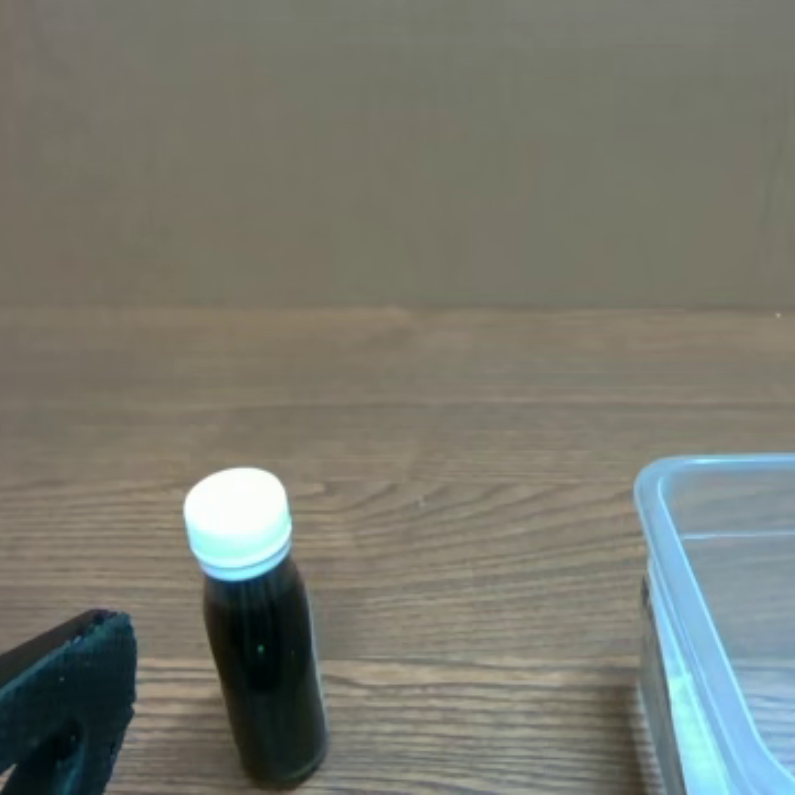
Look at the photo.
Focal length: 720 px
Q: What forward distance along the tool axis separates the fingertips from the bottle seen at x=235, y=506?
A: About 102 mm along the axis.
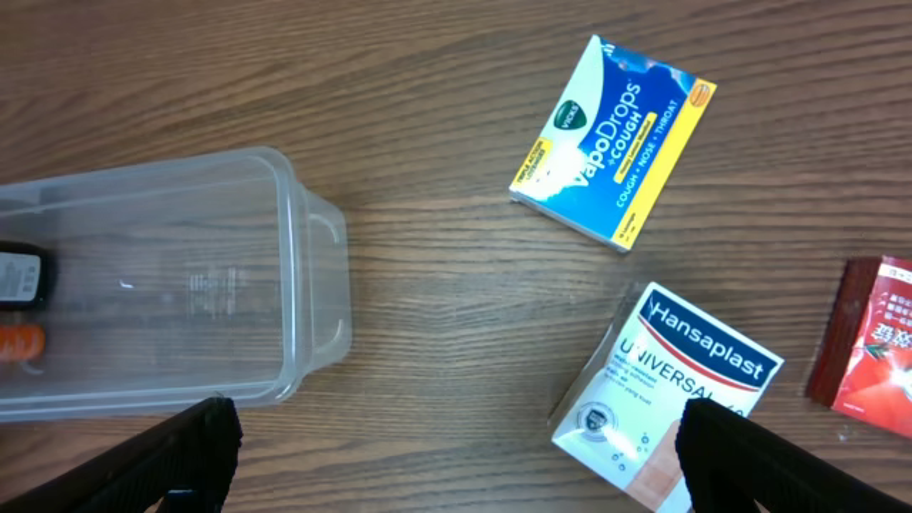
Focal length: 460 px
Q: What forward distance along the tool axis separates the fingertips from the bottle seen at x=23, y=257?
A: About 243 mm along the axis.
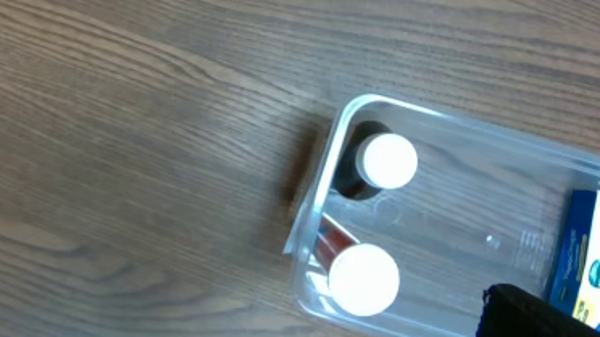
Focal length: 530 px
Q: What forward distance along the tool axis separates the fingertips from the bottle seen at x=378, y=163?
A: About 170 mm along the axis.
